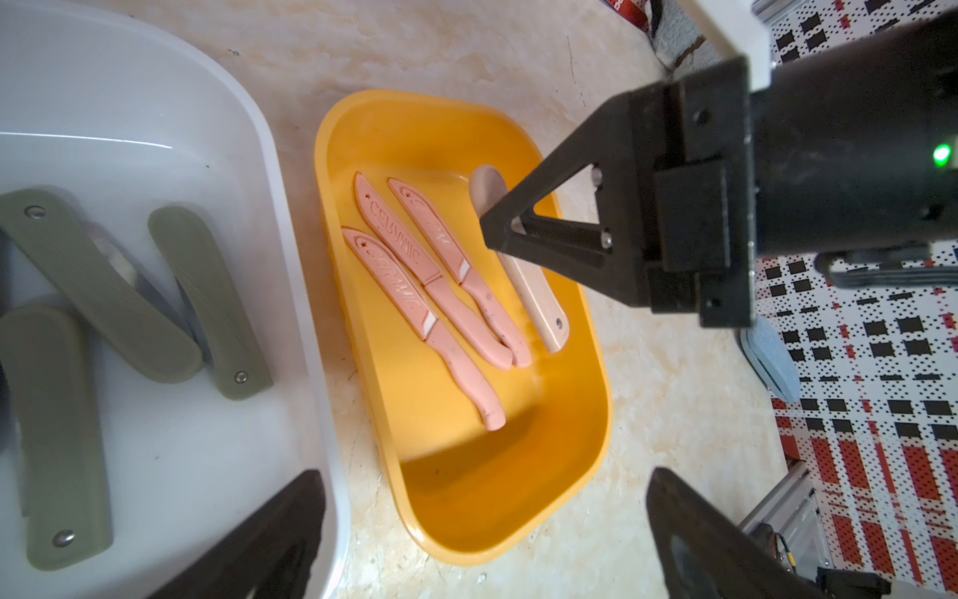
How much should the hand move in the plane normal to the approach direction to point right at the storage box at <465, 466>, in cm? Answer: The gripper should go 1.2 cm to the left and 12.2 cm down.
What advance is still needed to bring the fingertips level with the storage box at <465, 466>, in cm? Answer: Approx. 10.0 cm.
